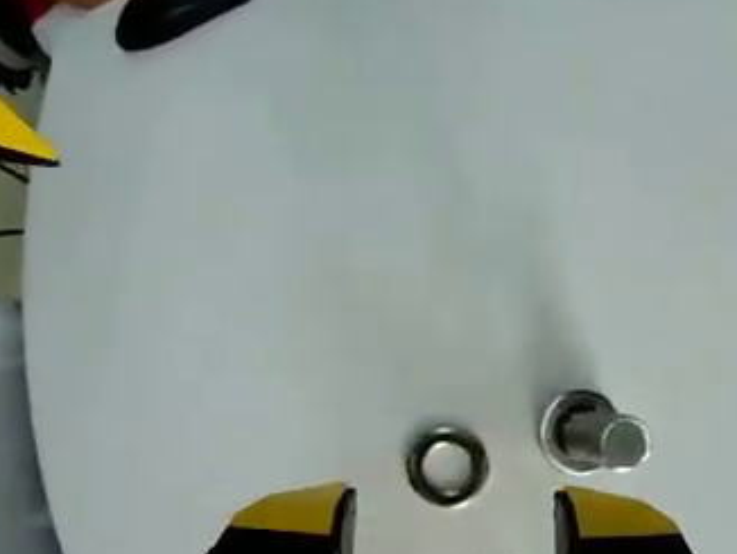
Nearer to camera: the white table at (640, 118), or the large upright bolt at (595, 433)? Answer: The large upright bolt, I think.
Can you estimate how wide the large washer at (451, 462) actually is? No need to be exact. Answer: I'd say 3 cm.
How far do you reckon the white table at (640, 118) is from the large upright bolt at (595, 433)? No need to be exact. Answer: Roughly 18 cm.
